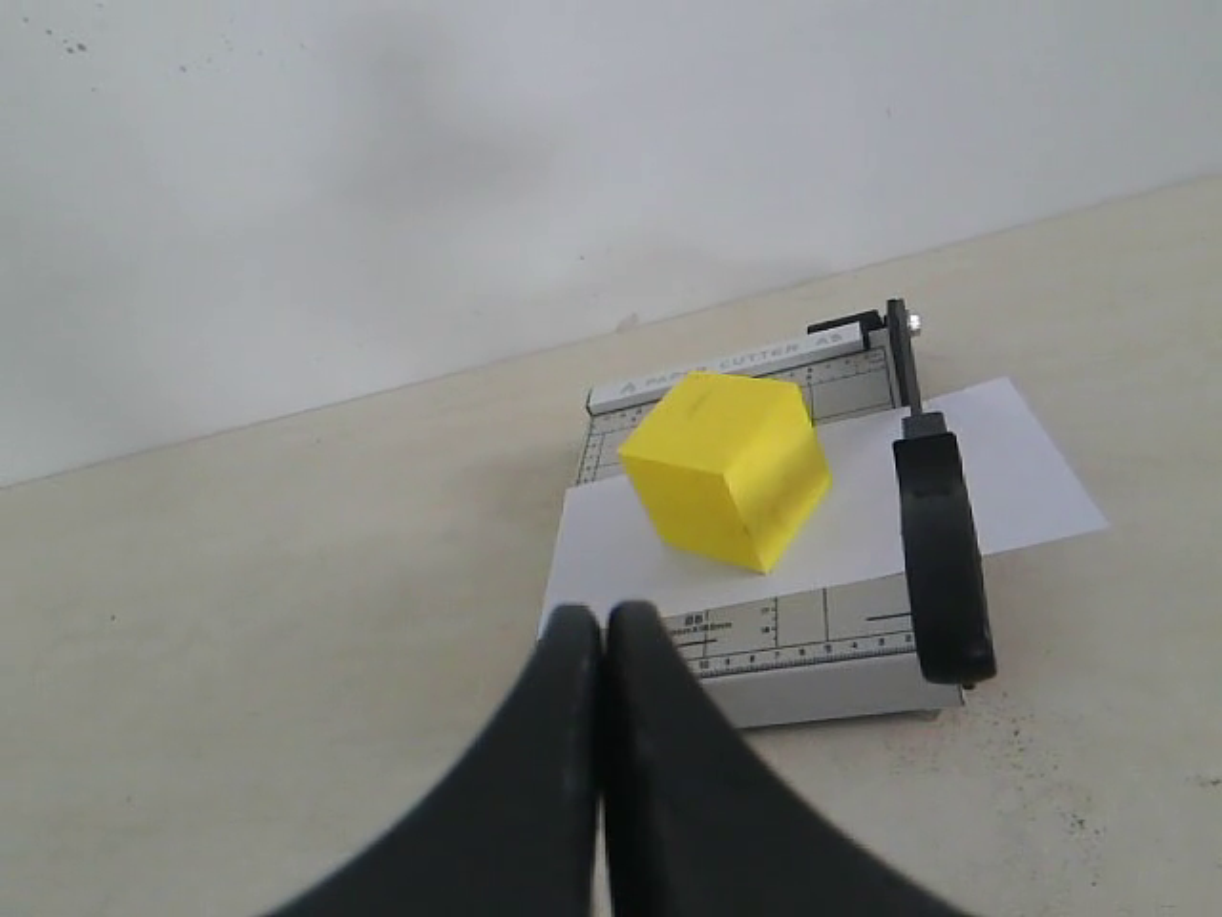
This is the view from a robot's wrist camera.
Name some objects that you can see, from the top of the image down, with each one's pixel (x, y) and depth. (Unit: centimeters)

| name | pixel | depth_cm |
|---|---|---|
| yellow cube | [730, 469] | 37.7 |
| white paper sheet | [608, 553] | 46.0 |
| gray paper cutter | [848, 650] | 36.2 |

